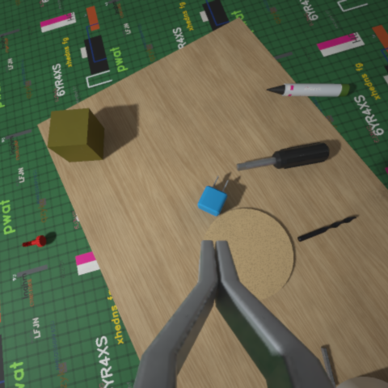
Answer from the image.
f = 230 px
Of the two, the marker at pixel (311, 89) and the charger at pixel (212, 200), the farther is the marker.
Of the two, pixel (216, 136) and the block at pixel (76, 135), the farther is pixel (216, 136).
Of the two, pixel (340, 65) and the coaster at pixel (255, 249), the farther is pixel (340, 65).
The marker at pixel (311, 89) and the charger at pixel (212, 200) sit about 8 inches from each other.
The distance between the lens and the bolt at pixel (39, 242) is 11 inches.
